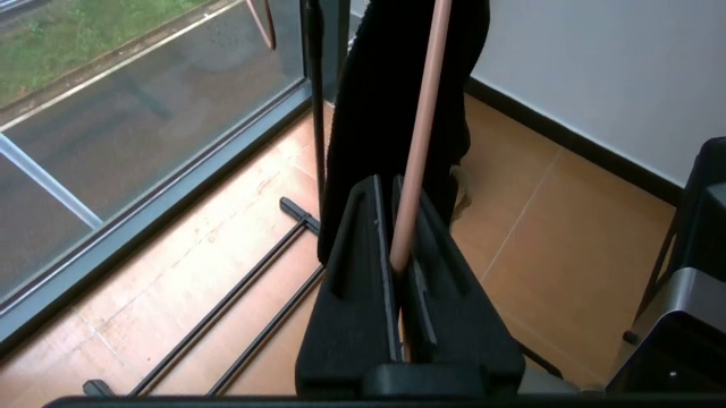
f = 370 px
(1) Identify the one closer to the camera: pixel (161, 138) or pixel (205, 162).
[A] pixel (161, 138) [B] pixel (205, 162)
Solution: A
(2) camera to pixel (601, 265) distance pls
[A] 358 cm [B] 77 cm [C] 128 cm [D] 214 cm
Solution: C
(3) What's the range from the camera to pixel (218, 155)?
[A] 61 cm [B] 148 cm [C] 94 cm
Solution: B
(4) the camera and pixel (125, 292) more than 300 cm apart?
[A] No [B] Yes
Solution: A
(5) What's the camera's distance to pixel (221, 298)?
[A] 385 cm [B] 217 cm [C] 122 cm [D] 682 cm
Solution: C
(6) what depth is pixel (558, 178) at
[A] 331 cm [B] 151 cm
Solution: B
